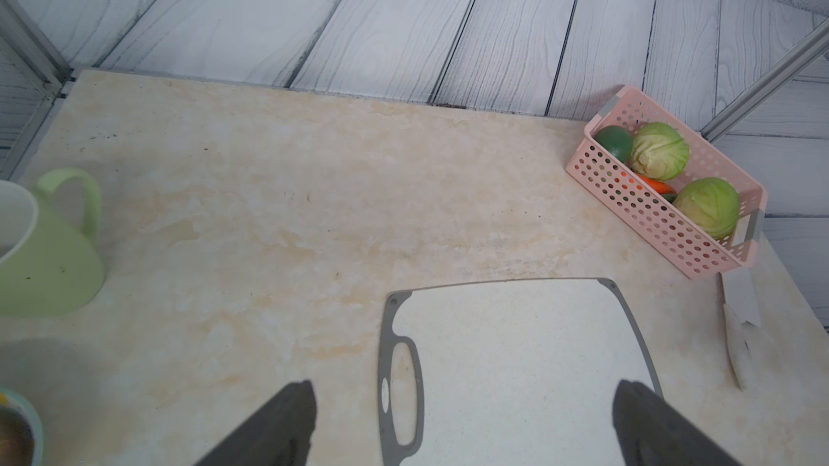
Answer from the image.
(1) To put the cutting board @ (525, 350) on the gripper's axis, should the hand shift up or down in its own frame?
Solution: down
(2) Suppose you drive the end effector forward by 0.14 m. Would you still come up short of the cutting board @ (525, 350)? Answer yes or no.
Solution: yes
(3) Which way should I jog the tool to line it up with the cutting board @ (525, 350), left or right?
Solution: right
